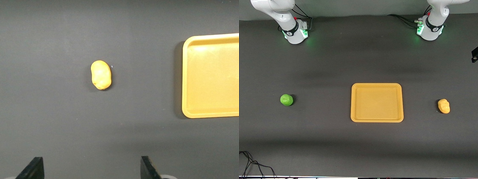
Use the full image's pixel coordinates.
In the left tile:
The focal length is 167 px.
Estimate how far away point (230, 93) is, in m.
0.558
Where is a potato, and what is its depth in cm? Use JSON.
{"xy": [101, 75], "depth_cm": 52.1}
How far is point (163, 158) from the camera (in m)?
0.606
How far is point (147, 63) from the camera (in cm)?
55.7
